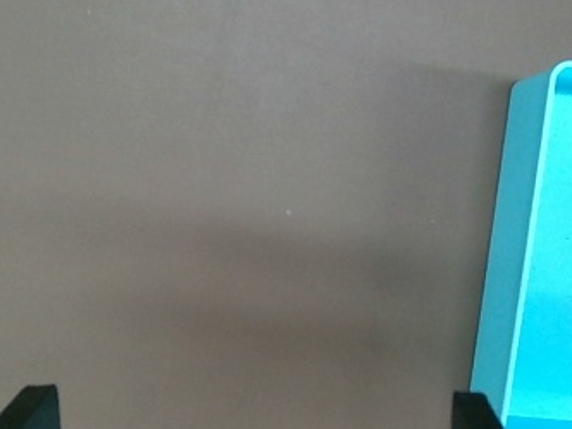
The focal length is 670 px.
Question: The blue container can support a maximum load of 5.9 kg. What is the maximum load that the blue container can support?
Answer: 5.9 kg

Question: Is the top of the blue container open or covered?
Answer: Open

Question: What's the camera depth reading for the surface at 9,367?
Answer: 23.4in

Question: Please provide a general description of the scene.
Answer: The photo shows a mostly bare, plain greyish-brown surface with soft shadows across it. A bright blue open container is partly visible at the right edge. Two dark gripper tips appear along the bottom edge.

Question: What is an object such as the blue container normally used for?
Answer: It is normally used for holding or storing items.

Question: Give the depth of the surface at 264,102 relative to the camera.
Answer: 22.2in

